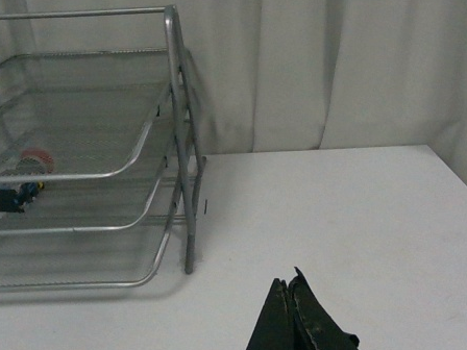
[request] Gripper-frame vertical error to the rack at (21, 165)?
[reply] 10.2 centimetres down
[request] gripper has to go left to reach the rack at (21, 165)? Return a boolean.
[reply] True
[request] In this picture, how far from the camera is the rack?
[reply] 38.8 centimetres
